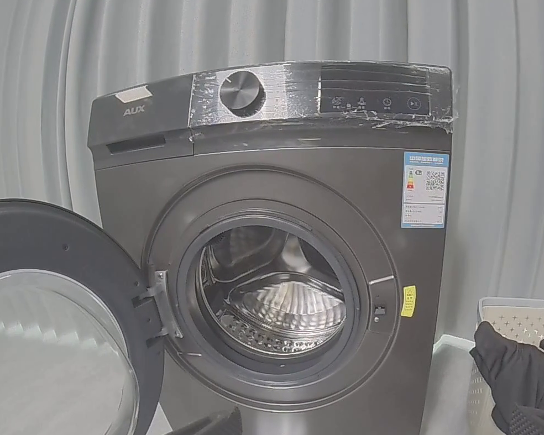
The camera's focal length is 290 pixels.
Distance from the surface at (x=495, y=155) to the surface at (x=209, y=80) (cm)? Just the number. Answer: 90.1
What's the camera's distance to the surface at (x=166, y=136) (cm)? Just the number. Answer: 45.6
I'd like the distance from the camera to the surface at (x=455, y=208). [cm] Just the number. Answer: 86.8
